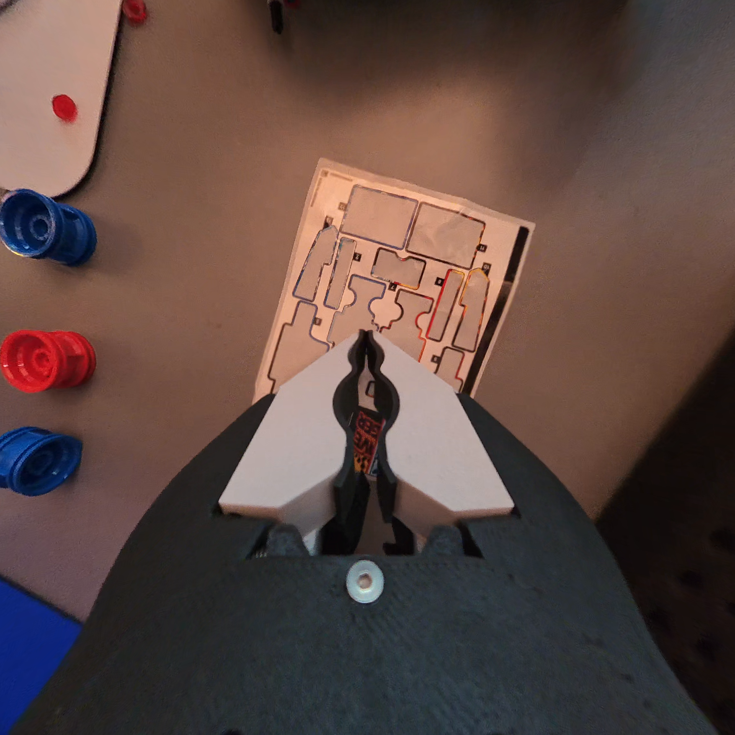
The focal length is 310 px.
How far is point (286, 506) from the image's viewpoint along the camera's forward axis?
64mm

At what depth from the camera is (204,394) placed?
16.4cm

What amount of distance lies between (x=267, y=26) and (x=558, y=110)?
14.0 cm

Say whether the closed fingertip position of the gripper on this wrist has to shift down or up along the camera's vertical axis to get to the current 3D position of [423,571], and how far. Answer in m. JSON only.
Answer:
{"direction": "down", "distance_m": 0.049}

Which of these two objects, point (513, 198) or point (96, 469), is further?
point (96, 469)

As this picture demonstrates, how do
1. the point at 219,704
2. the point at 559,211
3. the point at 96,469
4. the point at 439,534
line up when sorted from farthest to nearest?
the point at 96,469
the point at 559,211
the point at 439,534
the point at 219,704

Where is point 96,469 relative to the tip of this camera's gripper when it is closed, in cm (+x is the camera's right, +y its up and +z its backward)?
(-15.3, -7.3, -2.2)

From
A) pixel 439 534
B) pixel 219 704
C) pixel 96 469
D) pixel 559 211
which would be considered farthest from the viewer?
pixel 96 469

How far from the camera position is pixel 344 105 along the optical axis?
0.145m

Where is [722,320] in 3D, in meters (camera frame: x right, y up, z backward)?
(0.160, 0.021, -0.139)

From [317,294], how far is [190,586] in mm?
128

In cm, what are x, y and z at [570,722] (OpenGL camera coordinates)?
(2.4, -4.2, -3.7)

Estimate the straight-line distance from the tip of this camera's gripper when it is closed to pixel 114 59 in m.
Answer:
0.185

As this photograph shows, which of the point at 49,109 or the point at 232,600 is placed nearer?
the point at 232,600

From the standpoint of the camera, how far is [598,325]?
0.472 ft

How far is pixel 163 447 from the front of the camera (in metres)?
0.169

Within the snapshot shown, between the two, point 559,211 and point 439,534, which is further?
point 559,211

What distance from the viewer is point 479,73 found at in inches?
5.46

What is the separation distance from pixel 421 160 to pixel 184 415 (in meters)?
0.176

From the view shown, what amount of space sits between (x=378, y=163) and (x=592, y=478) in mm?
183

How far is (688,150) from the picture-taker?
0.134m

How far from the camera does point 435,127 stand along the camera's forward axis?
0.142m

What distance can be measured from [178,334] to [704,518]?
25.4cm

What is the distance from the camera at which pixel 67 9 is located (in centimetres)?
14.9

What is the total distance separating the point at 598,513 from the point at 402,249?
0.161m

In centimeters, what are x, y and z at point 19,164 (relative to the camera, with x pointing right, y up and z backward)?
(-17.8, 10.4, -15.8)

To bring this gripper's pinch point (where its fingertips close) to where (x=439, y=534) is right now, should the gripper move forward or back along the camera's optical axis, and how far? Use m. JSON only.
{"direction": "back", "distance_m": 0.093}
